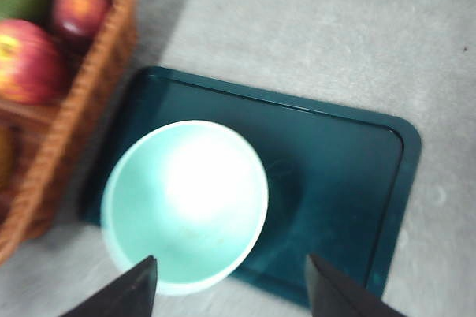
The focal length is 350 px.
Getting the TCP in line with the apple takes 18.3 centimeters to the left and 5.7 centimeters up.
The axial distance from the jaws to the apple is 21.3 centimeters.
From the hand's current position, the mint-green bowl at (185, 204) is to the left.
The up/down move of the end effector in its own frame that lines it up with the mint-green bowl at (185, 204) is 5.8 centimeters down.
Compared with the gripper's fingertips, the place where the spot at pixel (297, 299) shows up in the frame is lower.
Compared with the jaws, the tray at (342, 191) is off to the right.
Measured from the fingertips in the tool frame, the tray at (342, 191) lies 8.8 centimeters to the right, 3.7 centimeters down and 15.5 centimeters forward.
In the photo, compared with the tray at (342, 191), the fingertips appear lower.
